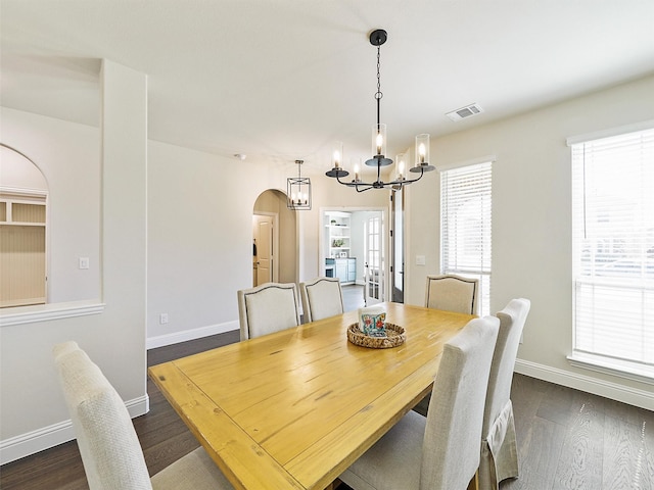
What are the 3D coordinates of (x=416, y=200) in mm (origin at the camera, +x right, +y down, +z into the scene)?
(1190, -592, 3799)

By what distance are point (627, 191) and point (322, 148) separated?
319 centimetres

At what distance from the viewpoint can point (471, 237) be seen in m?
3.35

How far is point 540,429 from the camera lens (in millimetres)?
2059

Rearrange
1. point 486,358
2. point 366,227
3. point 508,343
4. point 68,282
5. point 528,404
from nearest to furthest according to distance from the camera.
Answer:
point 486,358 → point 508,343 → point 528,404 → point 68,282 → point 366,227

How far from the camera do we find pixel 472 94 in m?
2.56

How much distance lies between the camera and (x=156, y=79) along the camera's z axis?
236 cm

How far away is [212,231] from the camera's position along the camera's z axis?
4238 millimetres

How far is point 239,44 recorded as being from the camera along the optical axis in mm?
1962

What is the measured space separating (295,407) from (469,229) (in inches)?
119

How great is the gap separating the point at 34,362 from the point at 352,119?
3314mm

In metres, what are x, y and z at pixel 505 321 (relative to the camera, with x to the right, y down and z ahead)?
(0.84, 0.36, 1.34)

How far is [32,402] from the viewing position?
1.88m

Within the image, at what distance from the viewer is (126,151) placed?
2213mm

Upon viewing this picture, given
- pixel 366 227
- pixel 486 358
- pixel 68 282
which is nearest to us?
pixel 486 358

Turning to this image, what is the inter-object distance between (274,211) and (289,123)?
2.96 m

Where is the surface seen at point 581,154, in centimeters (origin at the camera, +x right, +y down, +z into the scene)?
(236, -84, 264)

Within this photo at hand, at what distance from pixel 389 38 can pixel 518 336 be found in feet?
6.46

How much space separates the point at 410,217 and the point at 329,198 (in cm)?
196

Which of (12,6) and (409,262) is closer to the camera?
(12,6)

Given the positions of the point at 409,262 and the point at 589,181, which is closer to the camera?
the point at 589,181

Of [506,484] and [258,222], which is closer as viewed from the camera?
[506,484]

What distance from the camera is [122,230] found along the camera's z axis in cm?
220
